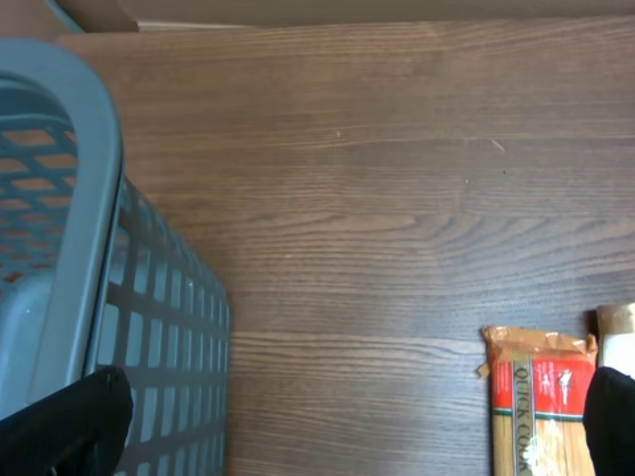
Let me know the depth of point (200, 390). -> 31.1 cm.
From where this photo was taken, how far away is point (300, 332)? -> 42.0 cm.
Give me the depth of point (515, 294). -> 39.5 cm.
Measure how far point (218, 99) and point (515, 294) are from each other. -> 39.7 cm.
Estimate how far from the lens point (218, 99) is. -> 52.4 cm.
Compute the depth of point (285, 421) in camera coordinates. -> 39.7 cm.
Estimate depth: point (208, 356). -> 33.7 cm.
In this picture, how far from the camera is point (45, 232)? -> 35.6 cm.
